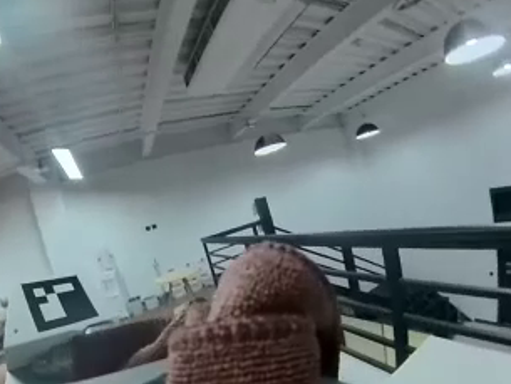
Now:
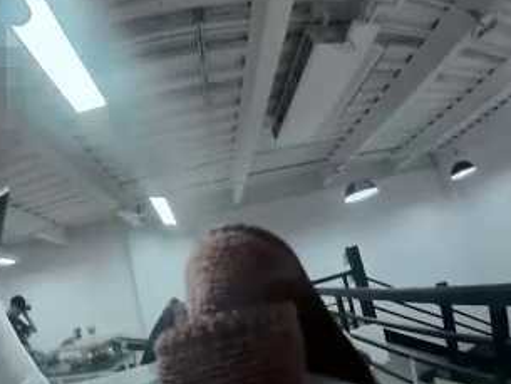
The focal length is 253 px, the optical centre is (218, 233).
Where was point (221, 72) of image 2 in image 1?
[134, 12]
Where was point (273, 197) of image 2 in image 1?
[184, 148]
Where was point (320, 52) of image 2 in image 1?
[239, 1]
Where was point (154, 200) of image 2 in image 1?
[58, 152]
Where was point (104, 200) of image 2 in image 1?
[2, 155]
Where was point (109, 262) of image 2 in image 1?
[13, 226]
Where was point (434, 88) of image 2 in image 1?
[349, 52]
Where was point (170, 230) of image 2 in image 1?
[75, 185]
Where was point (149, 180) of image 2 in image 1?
[51, 130]
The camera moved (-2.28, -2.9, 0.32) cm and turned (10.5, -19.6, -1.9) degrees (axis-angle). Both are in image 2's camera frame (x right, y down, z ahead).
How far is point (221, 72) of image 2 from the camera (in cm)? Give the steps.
In image 1: (134, 12)
Lens distortion: too large to triangulate
Estimated depth ~ 200.9 cm
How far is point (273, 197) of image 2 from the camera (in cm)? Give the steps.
In image 1: (184, 148)
Lens distortion: small
Corrected for the turn = (184, 148) rotated by (-10.5, 19.6, 1.9) degrees = (273, 197)
Shift in x = 273 - 273 = 0 px, too small to triangulate
Estimated depth ~ 483.8 cm
